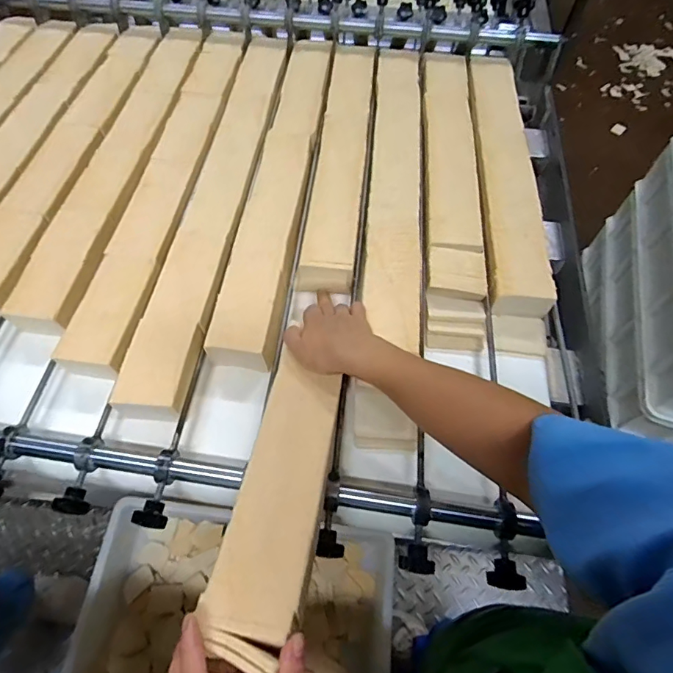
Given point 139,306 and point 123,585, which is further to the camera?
point 123,585

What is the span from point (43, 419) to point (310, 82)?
0.699 metres

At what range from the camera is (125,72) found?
0.820m

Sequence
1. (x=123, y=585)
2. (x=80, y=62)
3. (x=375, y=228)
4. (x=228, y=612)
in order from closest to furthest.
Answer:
(x=228, y=612), (x=375, y=228), (x=80, y=62), (x=123, y=585)

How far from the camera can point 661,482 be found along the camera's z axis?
279mm

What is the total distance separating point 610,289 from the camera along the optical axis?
116.7cm

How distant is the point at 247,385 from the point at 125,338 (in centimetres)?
16.7

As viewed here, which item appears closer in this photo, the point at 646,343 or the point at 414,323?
the point at 414,323

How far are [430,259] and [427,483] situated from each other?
0.962 feet

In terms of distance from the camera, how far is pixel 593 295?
1.238 metres

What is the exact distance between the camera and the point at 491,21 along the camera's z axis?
989mm

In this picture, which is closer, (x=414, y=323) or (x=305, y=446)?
(x=305, y=446)

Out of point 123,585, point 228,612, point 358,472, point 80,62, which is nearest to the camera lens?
point 228,612

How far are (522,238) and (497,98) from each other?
322mm

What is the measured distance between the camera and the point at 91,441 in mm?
517

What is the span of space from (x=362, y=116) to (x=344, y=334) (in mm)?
465

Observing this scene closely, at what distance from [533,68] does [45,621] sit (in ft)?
5.895

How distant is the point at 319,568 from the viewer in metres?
1.138

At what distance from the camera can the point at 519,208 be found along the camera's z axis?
0.663 meters

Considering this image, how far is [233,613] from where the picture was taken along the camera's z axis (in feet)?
1.177

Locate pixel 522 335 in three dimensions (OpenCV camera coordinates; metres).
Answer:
(0.252, -0.003, 0.623)

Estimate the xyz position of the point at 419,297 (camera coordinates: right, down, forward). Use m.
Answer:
(0.108, -0.052, 0.593)

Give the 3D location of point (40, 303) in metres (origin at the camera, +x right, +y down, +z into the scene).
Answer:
(-0.392, -0.045, 0.591)
